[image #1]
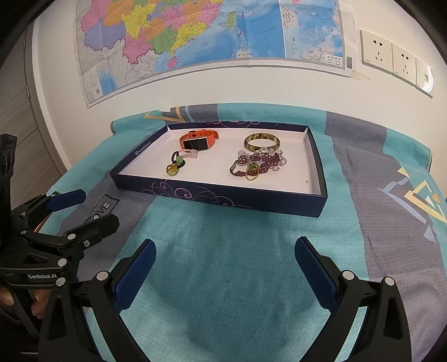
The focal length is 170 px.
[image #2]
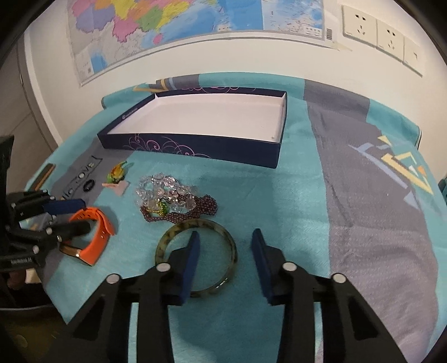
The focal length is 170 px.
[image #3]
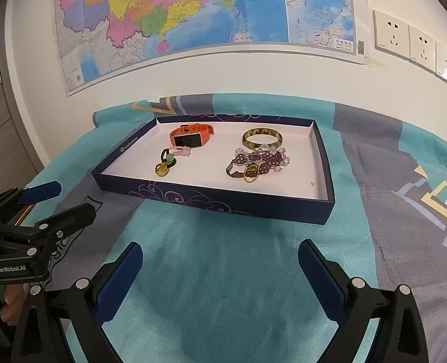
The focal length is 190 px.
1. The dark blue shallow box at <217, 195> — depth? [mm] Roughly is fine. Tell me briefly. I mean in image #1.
That's 183 millimetres.
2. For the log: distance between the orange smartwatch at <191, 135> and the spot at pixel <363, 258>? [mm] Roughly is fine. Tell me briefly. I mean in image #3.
My estimate is 269 millimetres.
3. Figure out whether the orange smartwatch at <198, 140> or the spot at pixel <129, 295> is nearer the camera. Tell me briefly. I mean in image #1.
Going with the spot at pixel <129, 295>.
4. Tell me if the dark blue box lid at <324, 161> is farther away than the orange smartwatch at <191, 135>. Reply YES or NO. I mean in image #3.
NO
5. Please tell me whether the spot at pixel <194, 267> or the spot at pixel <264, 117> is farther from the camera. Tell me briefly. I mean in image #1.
It's the spot at pixel <264, 117>.
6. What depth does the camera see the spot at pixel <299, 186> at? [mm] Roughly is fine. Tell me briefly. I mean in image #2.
Around 154 millimetres.
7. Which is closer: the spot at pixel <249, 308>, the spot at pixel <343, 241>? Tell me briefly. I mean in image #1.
That's the spot at pixel <249, 308>.
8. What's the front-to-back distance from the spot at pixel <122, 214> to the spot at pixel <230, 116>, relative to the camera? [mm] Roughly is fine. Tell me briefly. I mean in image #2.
I'd say 106 millimetres.
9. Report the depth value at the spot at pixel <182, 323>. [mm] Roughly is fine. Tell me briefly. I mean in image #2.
89 millimetres from the camera.
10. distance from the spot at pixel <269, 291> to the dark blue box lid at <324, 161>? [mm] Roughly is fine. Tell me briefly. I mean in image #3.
roughly 154 millimetres
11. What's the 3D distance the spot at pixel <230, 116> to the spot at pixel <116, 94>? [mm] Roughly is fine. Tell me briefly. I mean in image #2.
They're about 486 millimetres apart.
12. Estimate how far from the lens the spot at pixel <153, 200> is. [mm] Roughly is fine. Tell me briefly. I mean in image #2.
It's about 154 millimetres away.
